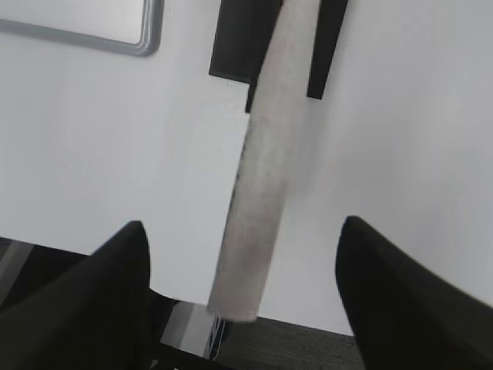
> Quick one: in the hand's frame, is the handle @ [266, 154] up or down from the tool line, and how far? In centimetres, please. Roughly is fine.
up by 3
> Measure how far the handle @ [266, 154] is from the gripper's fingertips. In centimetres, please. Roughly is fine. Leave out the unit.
3
